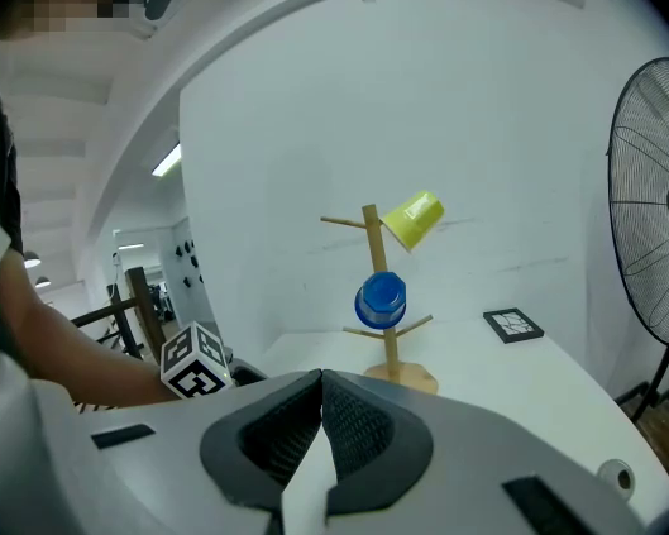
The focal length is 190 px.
### In terms of distance from the camera, does pixel (309, 122) exceed pixel (498, 330)?
[A] Yes
[B] No
[A] Yes

### In terms of distance from the camera, does pixel (457, 184) exceed the mug tree at (391, 300)?
[A] No
[B] Yes
[B] Yes

### In terms of distance from the camera, does pixel (167, 318) exceed pixel (410, 228)?
[A] Yes
[B] No
[A] Yes

### Could you check if pixel (219, 264) is closer to the camera than 100 centimeters?
[A] Yes
[B] No
[A] Yes

### From this vantage point, how far off is pixel (184, 165)?
[A] 179.3 centimeters
[B] 71.9 centimeters
[C] 45.5 centimeters
[D] 113.5 centimeters
[B] 71.9 centimeters

### Based on this photo, what's the distance between the mug tree at (391, 300) and pixel (498, 330)?
[A] 42.8 centimeters
[B] 83.5 centimeters
[A] 42.8 centimeters

